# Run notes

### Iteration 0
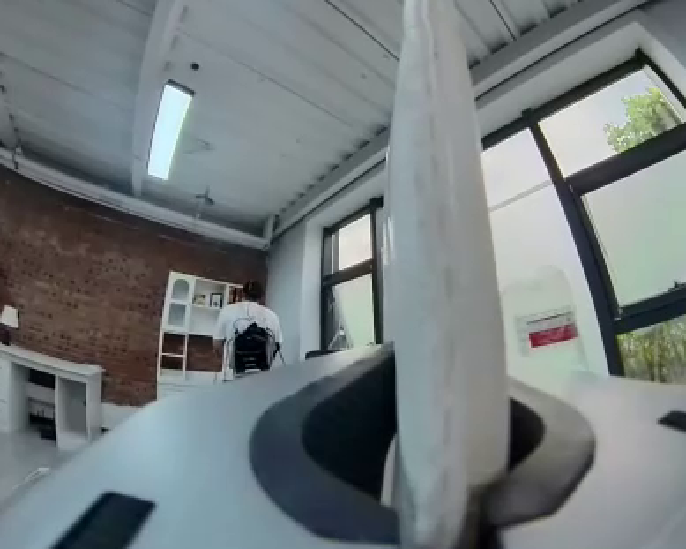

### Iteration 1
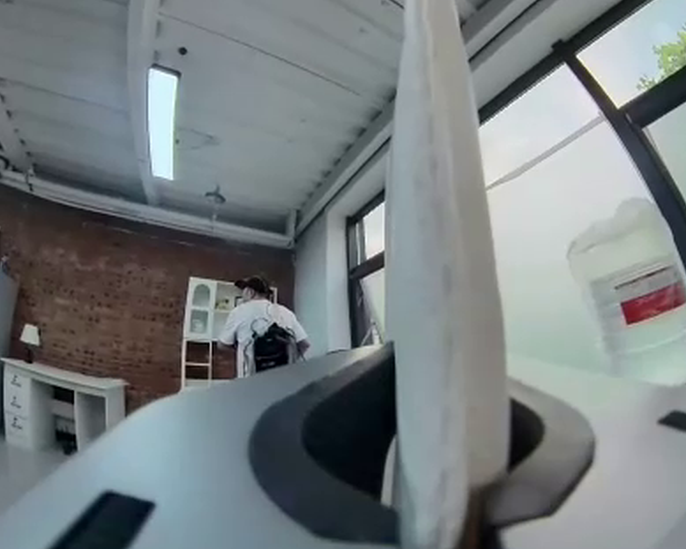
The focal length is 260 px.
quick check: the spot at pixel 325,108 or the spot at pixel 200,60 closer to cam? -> the spot at pixel 200,60
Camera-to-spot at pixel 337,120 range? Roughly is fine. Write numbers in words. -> two hundred three centimetres
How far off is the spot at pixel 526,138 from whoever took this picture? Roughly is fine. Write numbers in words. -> one hundred nineteen centimetres
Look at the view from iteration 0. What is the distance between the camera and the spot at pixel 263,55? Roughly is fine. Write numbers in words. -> one hundred forty-three centimetres
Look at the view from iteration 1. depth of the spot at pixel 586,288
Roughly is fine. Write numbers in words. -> fifty centimetres
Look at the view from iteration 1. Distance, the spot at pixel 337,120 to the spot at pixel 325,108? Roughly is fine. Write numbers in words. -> seventeen centimetres
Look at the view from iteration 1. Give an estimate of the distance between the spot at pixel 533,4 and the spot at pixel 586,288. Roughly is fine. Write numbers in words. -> one hundred fifty-six centimetres
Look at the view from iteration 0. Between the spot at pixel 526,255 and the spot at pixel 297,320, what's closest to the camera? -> the spot at pixel 526,255
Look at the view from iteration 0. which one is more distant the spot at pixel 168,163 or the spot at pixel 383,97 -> the spot at pixel 168,163
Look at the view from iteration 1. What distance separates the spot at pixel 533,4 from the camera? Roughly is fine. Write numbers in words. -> seventy centimetres
